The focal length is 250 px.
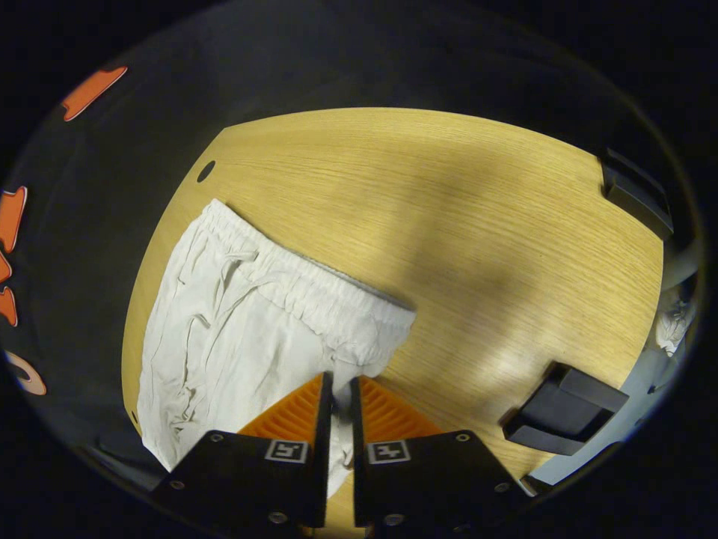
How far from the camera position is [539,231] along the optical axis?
119 millimetres

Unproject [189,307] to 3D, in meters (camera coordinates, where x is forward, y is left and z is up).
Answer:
(0.228, 0.198, -0.050)

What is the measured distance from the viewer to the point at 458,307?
0.426ft

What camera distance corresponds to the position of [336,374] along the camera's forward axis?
0.442 feet

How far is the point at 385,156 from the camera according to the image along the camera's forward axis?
0.186 meters

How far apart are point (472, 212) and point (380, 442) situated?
0.152m

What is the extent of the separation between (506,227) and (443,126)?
12.5 centimetres

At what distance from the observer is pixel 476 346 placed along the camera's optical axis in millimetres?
119

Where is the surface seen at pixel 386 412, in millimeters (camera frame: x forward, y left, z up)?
(92, -14, -74)

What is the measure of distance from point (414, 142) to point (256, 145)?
25.6 cm

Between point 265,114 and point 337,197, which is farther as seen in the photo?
point 265,114

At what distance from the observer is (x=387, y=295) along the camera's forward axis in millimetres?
150

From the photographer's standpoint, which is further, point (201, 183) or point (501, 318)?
point (201, 183)

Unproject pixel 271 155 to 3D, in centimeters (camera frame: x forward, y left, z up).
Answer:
(26.6, 11.2, 17.1)

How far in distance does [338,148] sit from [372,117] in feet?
0.197

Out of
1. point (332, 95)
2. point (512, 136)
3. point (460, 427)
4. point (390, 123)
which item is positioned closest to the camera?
point (460, 427)

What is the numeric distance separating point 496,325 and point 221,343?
8.62 inches

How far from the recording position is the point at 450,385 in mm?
116

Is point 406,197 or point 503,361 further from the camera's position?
point 406,197

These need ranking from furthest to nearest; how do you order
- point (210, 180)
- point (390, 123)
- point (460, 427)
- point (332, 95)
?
point (332, 95), point (210, 180), point (390, 123), point (460, 427)

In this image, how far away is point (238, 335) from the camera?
0.579 feet

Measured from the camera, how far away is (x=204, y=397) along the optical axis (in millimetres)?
183

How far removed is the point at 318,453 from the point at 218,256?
22.8cm
